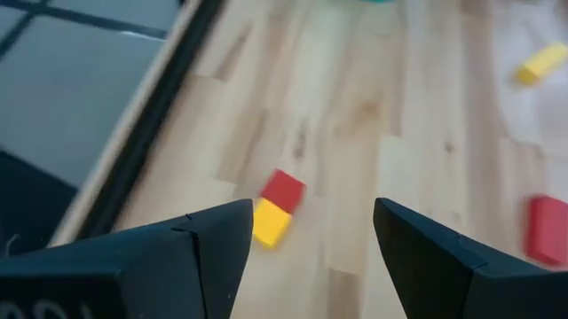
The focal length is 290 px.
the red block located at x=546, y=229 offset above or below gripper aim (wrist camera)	down 9.0 centimeters
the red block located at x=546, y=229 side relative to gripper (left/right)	right
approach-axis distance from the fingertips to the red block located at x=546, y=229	12.7 centimeters
